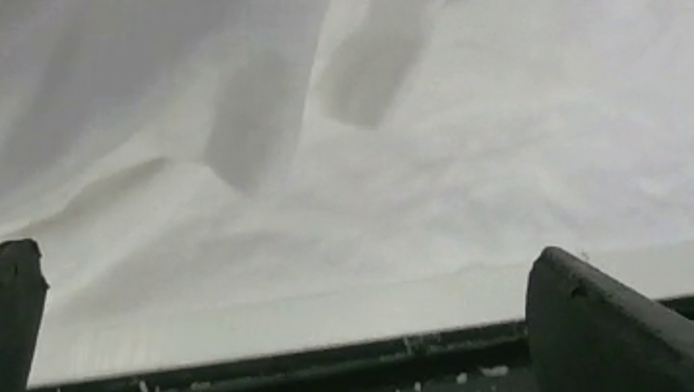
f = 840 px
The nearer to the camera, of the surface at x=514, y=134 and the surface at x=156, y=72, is the surface at x=156, y=72.
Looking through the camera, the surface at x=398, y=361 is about 0.331 m away.
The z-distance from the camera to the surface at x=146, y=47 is 0.217 m.
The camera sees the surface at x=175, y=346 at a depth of 0.268 m.
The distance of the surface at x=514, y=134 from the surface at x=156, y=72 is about 0.138 m.
